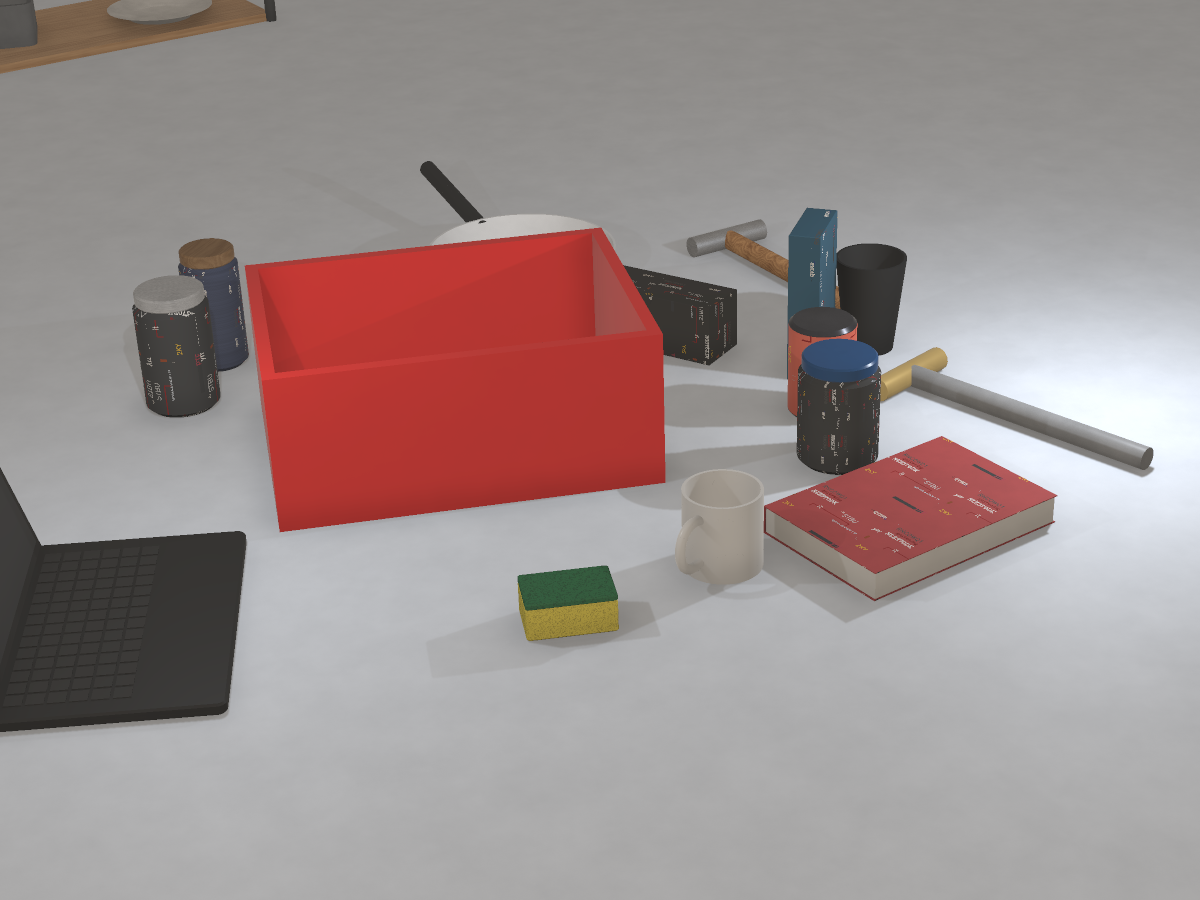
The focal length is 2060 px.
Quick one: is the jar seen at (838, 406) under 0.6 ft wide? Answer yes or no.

yes

